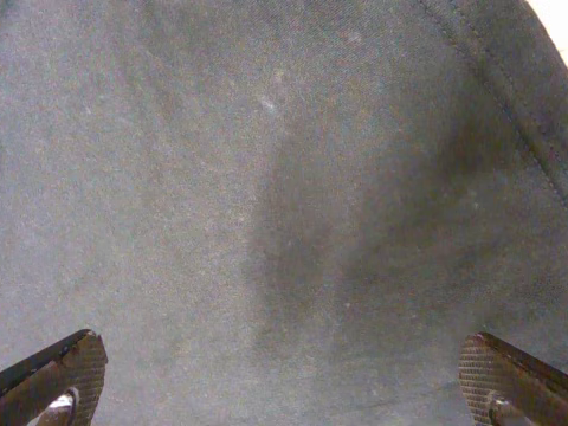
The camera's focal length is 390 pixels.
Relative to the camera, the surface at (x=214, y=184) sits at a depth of 17.3 centimetres.
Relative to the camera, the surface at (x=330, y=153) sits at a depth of 15.2 centimetres.
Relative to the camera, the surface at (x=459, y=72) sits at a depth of 12.9 centimetres.
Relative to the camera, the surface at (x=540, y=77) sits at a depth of 12.3 centimetres.
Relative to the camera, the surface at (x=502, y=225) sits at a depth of 13.9 centimetres.
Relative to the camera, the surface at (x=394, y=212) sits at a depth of 15.0 centimetres.
